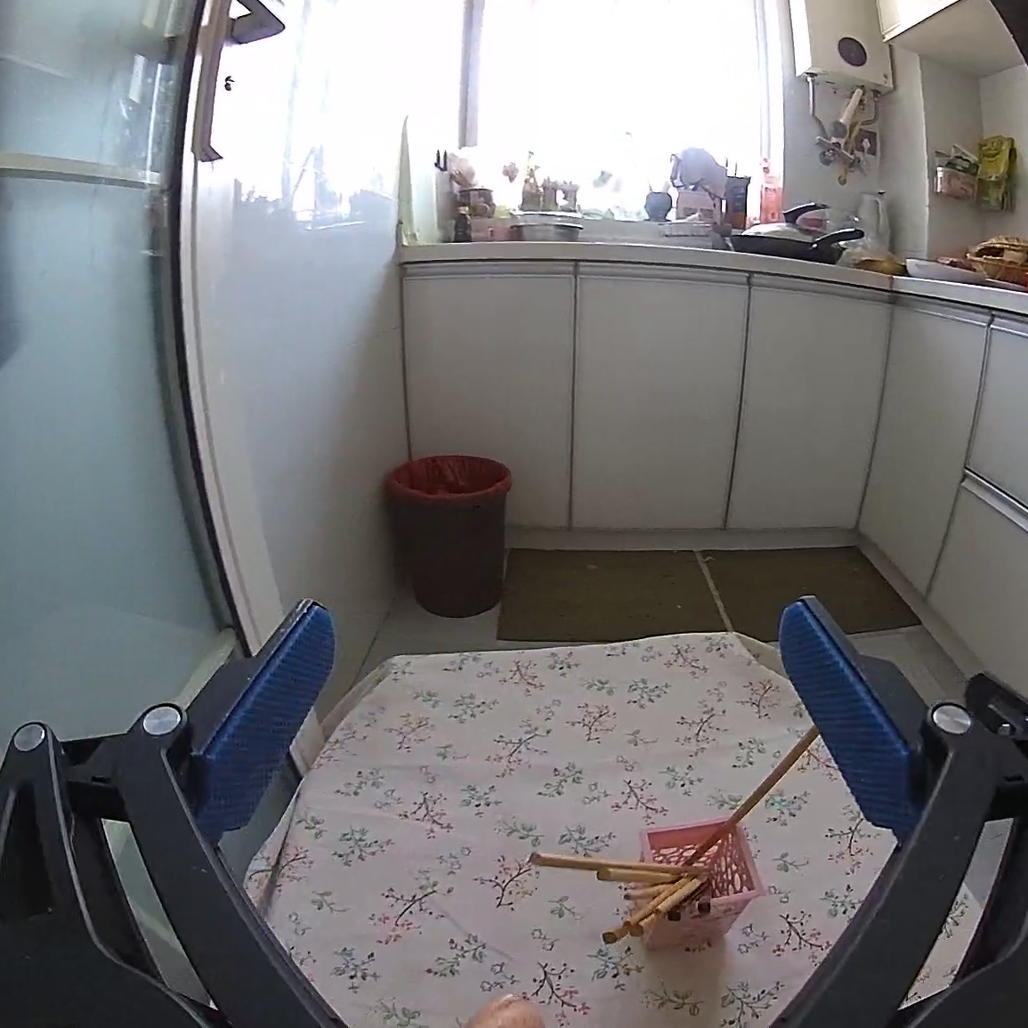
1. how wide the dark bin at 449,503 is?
Somewhere near 22.9 centimetres.
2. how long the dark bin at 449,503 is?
About 37.0 centimetres, I think.
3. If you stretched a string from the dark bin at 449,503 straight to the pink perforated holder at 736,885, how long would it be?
That's roughly 86.1 centimetres.
